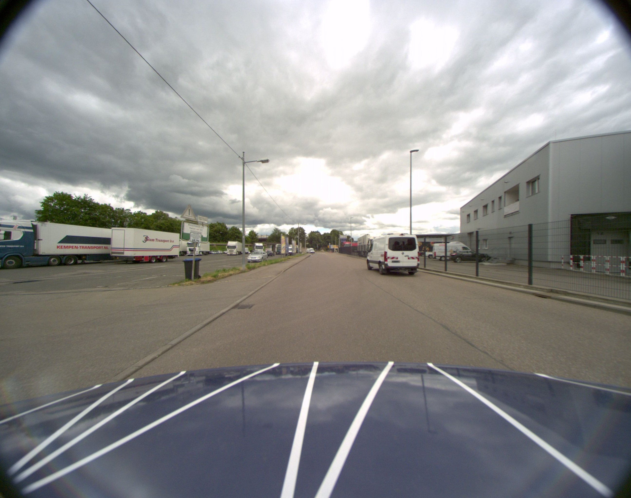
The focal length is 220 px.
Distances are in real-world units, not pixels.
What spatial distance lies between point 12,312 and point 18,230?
2032 cm

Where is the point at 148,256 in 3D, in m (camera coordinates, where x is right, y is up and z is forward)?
(-19.98, -0.64, 26.26)

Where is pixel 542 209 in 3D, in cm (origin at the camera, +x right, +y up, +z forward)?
(1791, 335, 1758)

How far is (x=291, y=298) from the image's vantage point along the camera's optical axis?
310 inches

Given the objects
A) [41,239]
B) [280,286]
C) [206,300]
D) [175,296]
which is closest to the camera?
[206,300]

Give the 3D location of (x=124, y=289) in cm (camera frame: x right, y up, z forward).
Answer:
(-802, -159, 925)

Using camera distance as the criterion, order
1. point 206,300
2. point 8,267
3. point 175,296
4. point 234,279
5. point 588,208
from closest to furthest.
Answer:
point 206,300, point 175,296, point 234,279, point 588,208, point 8,267

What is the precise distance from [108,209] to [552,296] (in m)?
99.7

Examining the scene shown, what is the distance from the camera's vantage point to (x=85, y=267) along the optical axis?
67.7ft

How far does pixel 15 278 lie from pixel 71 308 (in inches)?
558

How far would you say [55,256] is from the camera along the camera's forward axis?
20.4 metres

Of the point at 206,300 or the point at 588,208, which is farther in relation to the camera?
the point at 588,208

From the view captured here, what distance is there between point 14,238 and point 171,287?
1986 cm

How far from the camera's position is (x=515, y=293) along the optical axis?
749 centimetres

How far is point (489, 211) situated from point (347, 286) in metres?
30.3

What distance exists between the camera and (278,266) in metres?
19.9

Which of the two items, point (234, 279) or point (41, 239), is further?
point (41, 239)

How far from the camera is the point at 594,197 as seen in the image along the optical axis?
15.8 metres

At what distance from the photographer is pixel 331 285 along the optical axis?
1018 cm

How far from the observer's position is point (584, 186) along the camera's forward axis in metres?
16.0

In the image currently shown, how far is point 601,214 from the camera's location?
51.6ft

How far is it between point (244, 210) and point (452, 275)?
13.2 meters

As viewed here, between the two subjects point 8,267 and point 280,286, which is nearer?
point 280,286
